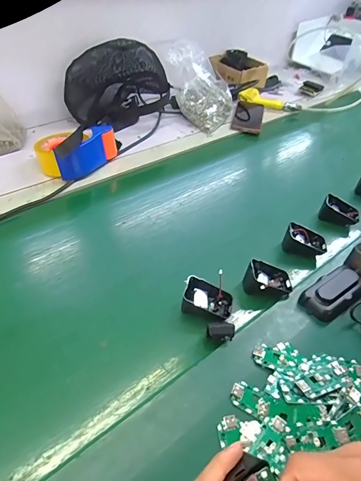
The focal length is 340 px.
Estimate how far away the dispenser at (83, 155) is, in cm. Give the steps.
Endpoints: (38, 162), (118, 145)
Real size ≈ 16.7 cm
Apparent size = sqrt((118 - 38)^2 + (162 - 145)^2) = 82 px
Distance from the camera = focal length * real size / apparent size = 340 * 16.7 / 82 = 69.2 cm
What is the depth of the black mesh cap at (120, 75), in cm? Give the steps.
Endpoints: (64, 101), (160, 62)
Real size ≈ 26.0 cm
Apparent size = sqrt((160 - 64)^2 + (101 - 62)^2) = 104 px
Distance from the camera = focal length * real size / apparent size = 340 * 26.0 / 104 = 85.0 cm
